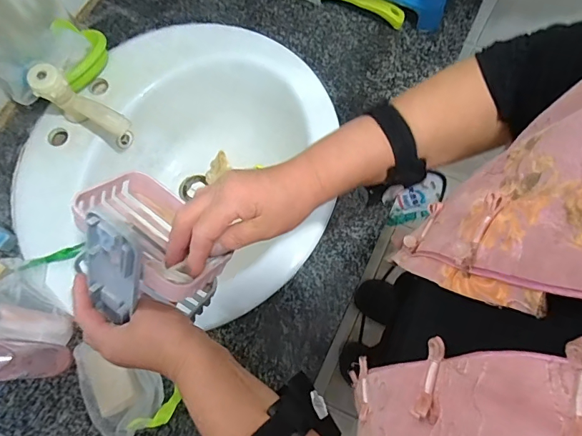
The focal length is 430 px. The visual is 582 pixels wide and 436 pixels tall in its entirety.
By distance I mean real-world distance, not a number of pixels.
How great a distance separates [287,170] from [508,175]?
0.566ft

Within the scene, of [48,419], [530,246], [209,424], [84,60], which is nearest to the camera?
[530,246]

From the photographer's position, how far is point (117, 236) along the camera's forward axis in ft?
1.078

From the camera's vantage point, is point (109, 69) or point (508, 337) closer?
point (508, 337)

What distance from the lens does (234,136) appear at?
766mm

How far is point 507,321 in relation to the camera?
0.679 ft

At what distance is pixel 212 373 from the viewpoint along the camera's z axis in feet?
1.175

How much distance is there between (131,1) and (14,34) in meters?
0.193

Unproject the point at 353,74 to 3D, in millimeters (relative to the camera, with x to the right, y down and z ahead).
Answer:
(102, -230, 686)

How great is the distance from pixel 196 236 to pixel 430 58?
1.730ft

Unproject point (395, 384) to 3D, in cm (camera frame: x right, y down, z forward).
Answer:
(6.4, 10.2, 25.6)

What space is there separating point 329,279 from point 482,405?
407 millimetres

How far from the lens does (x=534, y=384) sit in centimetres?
16.7

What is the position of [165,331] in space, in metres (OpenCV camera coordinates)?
(-0.107, 0.097, 0.376)

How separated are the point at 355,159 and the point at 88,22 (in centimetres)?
60.7

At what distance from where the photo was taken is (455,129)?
35.2 cm

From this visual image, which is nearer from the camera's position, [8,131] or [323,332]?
[323,332]

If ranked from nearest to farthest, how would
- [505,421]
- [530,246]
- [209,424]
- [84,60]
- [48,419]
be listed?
[505,421] → [530,246] → [209,424] → [48,419] → [84,60]

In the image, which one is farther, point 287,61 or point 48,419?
point 287,61

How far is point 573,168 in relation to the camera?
0.656 feet

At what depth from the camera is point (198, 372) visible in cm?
35.9

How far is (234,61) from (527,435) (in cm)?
65.2

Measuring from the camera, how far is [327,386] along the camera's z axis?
1.259 metres
